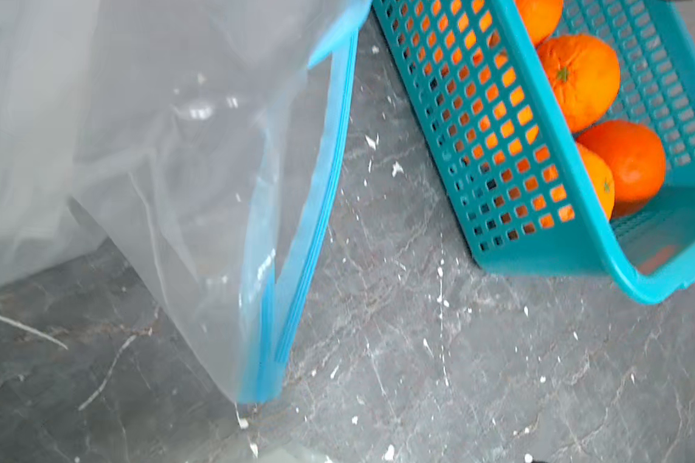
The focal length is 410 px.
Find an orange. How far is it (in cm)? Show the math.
Location: (582, 64)
Opposite edges: (569, 35), (602, 115)
Size in the image = sqrt((602 - 569)^2 + (115 - 35)^2) = 87 px
Physical size: about 6.3 cm
Distance from the camera = focal length * physical size / size in the image = 410 * 6.3 / 87 = 29.7 cm
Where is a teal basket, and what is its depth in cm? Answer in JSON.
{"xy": [521, 194], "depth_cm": 23.3}
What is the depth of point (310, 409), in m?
0.209
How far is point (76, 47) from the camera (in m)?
0.198
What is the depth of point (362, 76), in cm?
28.8
